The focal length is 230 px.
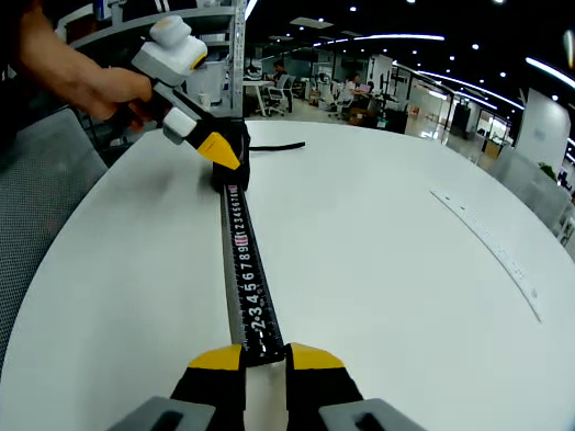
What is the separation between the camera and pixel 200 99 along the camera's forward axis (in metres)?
1.10

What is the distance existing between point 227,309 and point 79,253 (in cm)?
17.9

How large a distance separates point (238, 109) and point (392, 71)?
571.5cm

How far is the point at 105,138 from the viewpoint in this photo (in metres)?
0.87

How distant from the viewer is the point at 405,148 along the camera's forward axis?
0.60 m

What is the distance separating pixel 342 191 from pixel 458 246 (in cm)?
17.8

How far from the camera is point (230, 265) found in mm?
174

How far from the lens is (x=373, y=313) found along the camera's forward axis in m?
0.16

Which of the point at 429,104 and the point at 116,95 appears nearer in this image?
the point at 116,95

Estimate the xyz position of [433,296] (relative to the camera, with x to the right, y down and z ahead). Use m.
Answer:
(0.137, 0.070, 0.174)

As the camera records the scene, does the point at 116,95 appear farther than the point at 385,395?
Yes

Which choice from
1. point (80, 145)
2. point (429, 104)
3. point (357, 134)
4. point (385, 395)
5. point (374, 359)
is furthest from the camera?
point (429, 104)

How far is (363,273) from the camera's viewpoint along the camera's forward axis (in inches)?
7.56

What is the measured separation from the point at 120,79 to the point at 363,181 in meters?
0.35

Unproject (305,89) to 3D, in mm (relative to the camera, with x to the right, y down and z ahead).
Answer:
(517, -3265, 5350)

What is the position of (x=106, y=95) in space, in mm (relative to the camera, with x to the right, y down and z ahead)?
(-181, -131, 162)

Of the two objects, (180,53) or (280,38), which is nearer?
(180,53)

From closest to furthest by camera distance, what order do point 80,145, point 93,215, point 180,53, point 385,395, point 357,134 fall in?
point 385,395 → point 180,53 → point 93,215 → point 80,145 → point 357,134

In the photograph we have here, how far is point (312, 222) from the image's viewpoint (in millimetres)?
247

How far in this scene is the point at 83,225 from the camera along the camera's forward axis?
20.4cm

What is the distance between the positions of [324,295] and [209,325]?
0.291 feet

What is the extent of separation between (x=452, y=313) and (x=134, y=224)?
0.34 meters

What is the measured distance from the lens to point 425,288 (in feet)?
0.59
